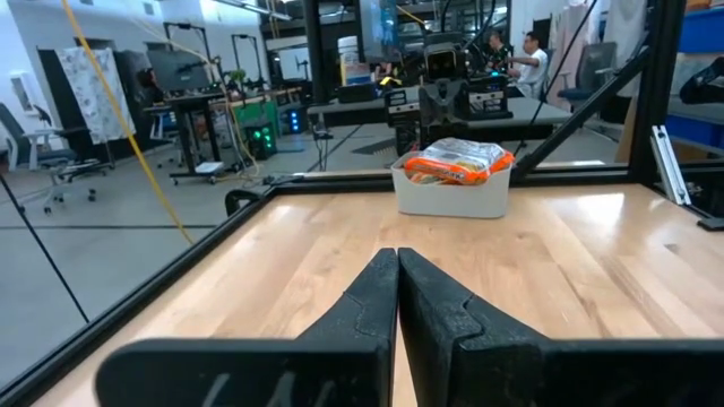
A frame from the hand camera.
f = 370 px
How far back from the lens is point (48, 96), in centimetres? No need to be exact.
461 centimetres
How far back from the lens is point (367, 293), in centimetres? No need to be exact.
8 centimetres
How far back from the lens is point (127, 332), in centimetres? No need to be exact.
39 centimetres
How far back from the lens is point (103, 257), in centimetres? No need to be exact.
251 centimetres
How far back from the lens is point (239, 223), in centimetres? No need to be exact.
66 centimetres
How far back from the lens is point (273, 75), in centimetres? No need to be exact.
493 centimetres
